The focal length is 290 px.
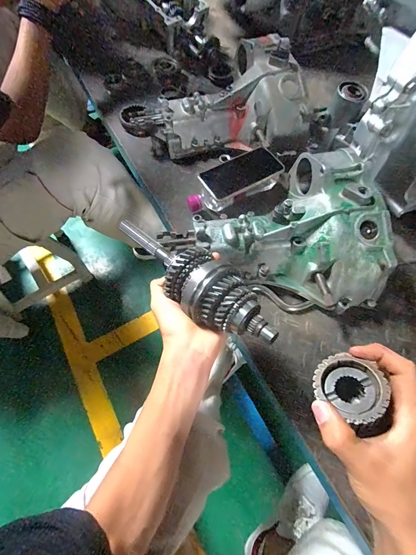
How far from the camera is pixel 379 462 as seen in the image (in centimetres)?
22.0

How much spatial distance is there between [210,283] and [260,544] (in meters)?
0.71

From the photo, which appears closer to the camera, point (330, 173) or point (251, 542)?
point (330, 173)

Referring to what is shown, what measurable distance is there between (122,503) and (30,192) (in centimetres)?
55.1

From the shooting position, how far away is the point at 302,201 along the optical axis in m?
0.51

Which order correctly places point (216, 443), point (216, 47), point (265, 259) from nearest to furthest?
point (216, 443) → point (265, 259) → point (216, 47)

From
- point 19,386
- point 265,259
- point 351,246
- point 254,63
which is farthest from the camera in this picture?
point 19,386

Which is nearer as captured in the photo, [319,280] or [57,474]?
[319,280]

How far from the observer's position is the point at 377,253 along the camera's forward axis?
45.8 cm

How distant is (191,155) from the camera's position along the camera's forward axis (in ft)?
2.21

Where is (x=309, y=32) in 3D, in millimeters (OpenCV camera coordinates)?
(280, -676, 810)

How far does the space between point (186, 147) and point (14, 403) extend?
43.43 inches

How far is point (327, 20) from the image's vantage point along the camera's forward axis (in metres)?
0.79

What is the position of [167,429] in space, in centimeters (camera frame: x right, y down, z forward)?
(-4.5, 16.9, 32.6)

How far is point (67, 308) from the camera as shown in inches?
48.43

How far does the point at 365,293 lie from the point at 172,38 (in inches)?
32.48

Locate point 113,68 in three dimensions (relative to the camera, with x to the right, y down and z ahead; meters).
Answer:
(-0.247, -0.547, 0.770)

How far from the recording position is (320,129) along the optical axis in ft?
2.14

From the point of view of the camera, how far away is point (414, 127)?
457 millimetres

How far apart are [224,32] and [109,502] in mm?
1172

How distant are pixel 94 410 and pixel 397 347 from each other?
979 millimetres

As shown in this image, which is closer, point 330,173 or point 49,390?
point 330,173

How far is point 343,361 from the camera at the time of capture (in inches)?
10.26
